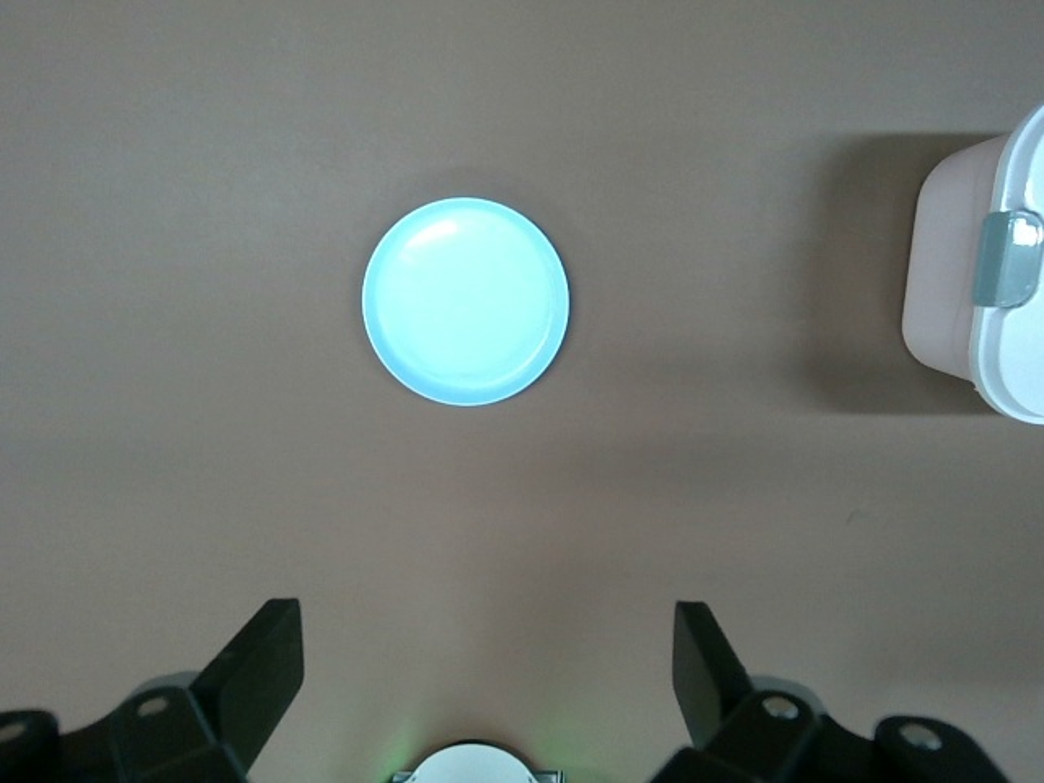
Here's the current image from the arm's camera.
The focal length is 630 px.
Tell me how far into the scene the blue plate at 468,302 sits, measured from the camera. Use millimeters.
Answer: It's about 582 mm away.
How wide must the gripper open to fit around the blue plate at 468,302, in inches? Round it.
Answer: It's about 7 in across.
